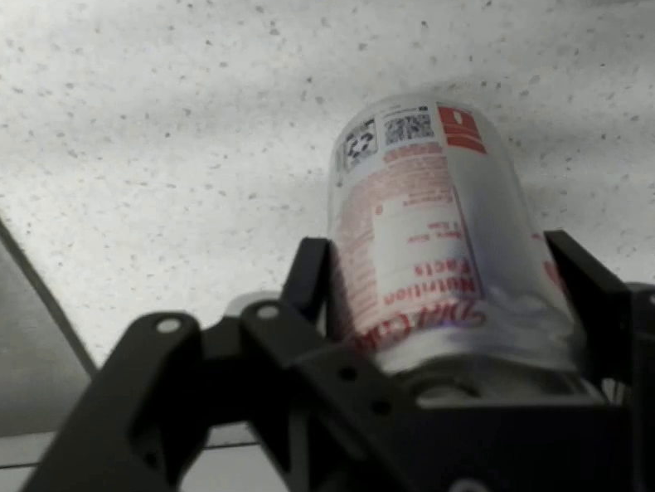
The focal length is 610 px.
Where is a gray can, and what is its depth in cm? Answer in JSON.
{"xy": [453, 309], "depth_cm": 12.3}
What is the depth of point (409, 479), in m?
0.07
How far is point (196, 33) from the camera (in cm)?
19.8
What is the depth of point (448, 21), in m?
0.20
